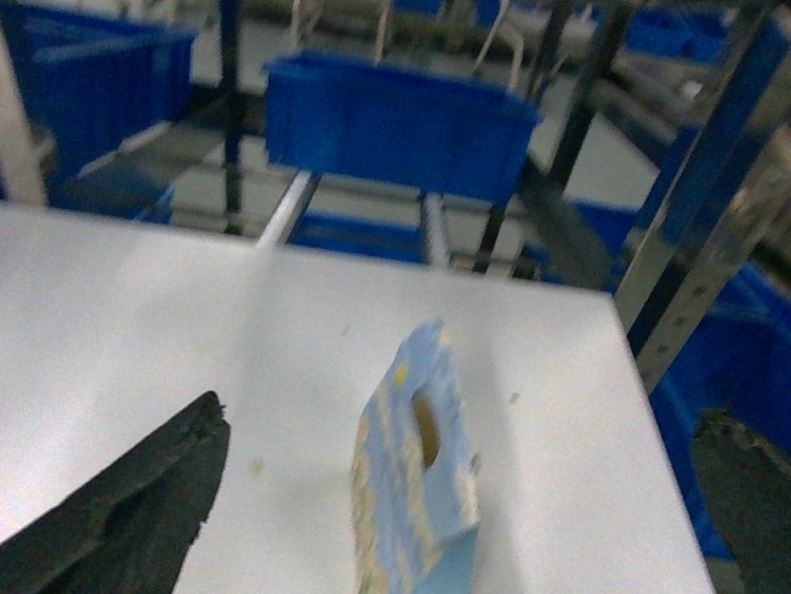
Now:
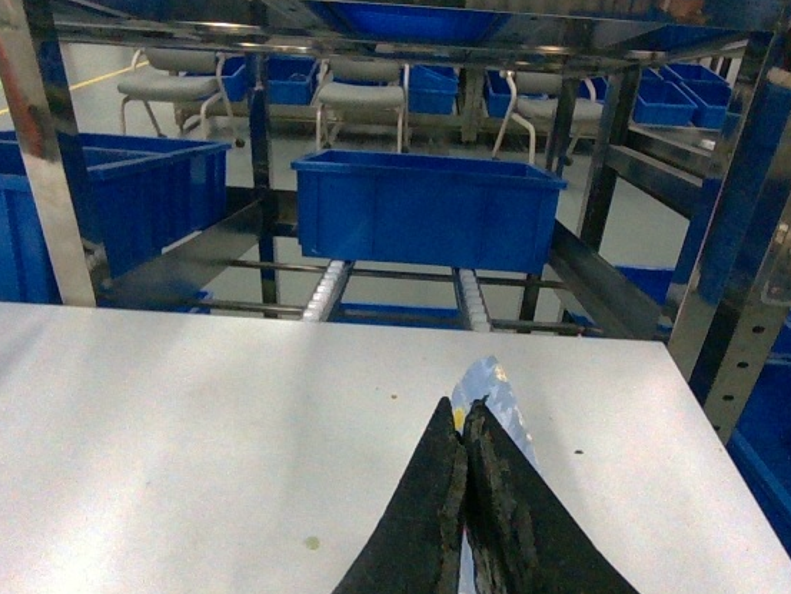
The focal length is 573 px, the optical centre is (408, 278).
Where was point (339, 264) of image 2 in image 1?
[306, 176]
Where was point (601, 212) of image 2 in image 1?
[575, 147]
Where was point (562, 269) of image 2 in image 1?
[528, 202]
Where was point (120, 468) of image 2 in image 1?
[71, 384]
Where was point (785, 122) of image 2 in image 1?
[761, 97]
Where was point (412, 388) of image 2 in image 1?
[364, 325]
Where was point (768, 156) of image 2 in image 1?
[738, 129]
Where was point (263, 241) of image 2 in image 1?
[230, 140]
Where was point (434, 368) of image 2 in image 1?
[387, 306]
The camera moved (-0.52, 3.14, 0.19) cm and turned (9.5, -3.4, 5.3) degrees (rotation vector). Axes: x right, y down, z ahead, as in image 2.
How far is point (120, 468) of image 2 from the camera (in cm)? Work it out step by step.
Match in image 1: (71, 384)
Lens distortion: small
Without the rotation = (71, 384) rotated by (-9.5, 3.4, -5.3) degrees = (116, 511)
Parallax in y = 511 − 468 = 43 px
Pixels from centre = 511 − 278 = 233 px
Depth = (focal length × move down − pixels from centre × move ahead) / parallax = (573 × 3.14 − 233 × 0.19) / 43 = (1799.22 − 44.27) / 43 = 1754.95 / 43 = 40.8 cm
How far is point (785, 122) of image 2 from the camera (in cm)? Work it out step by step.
Match in image 1: (761, 97)
Lens distortion: small
Without the rotation = (761, 97) rotated by (-9.5, 3.4, -5.3) degrees = (779, 160)
Parallax in y = 160 − 122 = 38 px
Pixels from centre = 160 − 278 = -118 px
Depth = (focal length × move down − pixels from centre × move ahead) / parallax = (573 × 3.14 − (-118) × 0.19) / 38 = (1799.22 − (-22.42)) / 38 = 1821.64 / 38 = 47.9 cm
